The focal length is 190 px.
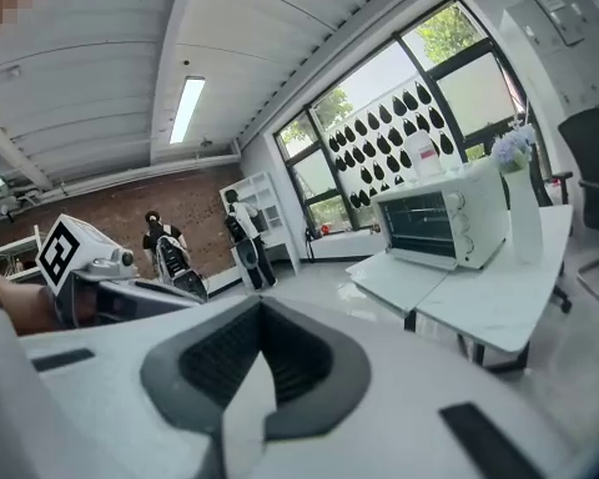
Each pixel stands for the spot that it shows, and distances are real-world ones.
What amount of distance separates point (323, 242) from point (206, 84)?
3.00 meters

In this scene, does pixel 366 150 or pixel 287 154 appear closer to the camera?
pixel 366 150

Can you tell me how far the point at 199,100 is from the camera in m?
1.90

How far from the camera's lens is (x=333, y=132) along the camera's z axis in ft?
8.71

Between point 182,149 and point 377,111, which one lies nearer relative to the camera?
point 377,111

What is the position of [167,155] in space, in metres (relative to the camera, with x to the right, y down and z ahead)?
(-2.530, -1.582, 2.857)

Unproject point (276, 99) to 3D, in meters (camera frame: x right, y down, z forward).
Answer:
(-0.312, -2.291, 2.561)

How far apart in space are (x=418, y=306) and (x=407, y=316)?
0.04m

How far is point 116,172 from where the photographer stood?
233.0cm

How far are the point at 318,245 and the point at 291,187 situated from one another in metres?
1.22

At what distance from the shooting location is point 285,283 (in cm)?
306.3

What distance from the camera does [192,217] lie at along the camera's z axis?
3324mm

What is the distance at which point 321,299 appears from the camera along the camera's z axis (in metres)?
2.25

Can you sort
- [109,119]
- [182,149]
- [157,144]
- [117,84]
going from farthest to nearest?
[182,149], [157,144], [109,119], [117,84]

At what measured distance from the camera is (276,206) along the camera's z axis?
356.0 cm

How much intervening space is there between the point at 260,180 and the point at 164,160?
1.99 metres

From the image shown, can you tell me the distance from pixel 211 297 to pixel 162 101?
10.729 feet

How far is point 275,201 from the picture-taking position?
3.55m

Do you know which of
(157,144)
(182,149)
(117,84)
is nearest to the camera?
(117,84)

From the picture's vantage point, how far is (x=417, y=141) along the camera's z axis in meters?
1.55

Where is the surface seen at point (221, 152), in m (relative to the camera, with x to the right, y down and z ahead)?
(-1.733, -1.938, 3.705)

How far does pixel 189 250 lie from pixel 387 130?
12.568ft

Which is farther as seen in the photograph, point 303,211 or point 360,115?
point 303,211
